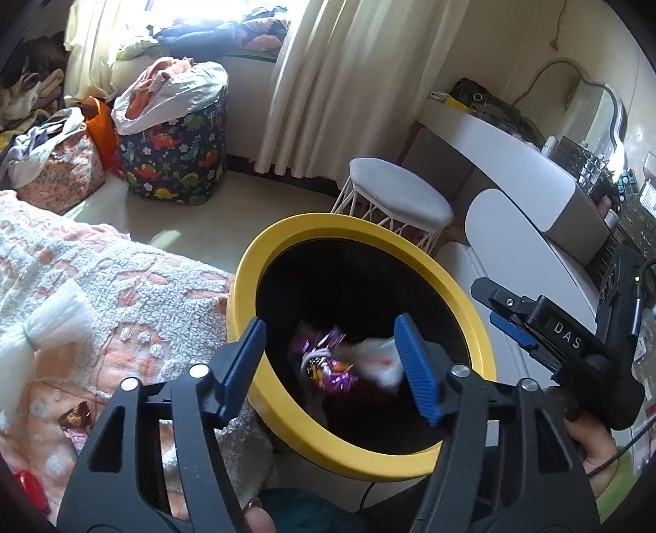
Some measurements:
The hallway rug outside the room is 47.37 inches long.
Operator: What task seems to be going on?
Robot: Putting trash into a bin
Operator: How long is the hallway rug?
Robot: 47.37 inches
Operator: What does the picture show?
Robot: A black gripper with blue-tipped jaws is held over a yellow-rimmed bin containing shiny wrappers, in a bedroom with a bed, a stool, a white dressing table and bags of clothes.
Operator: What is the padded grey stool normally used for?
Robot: Sitting on
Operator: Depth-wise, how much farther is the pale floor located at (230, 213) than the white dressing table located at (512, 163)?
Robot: 57.5 cm
